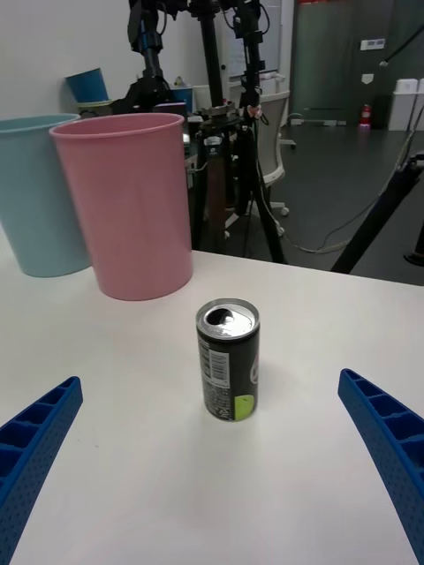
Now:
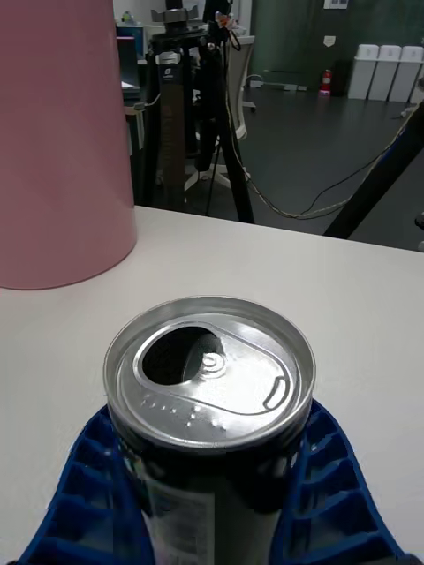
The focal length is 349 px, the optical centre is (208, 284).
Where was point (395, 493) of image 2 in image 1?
[316, 391]
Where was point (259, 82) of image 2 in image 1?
[299, 120]
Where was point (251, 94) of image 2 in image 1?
[292, 132]
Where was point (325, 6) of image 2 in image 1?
[362, 48]
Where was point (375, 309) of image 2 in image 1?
[333, 312]
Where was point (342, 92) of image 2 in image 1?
[382, 124]
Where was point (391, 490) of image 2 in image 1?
[315, 390]
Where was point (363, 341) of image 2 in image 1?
[320, 328]
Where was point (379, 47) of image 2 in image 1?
[418, 80]
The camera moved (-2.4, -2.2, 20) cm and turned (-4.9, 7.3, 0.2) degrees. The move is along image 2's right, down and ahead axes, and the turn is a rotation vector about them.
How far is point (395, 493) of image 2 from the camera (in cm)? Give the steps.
Same point in image 1: (316, 391)
Lens distortion: too large to triangulate
Depth by eye ≈ 15.8 cm
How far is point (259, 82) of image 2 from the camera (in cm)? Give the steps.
Same point in image 1: (299, 120)
Lens distortion: small
Without the rotation = (299, 120) rotated by (4.9, -7.3, -0.2) degrees = (255, 86)
Disparity in x = 255 - 259 = -4 px, too small to triangulate
Depth by eye ≈ 608.9 cm
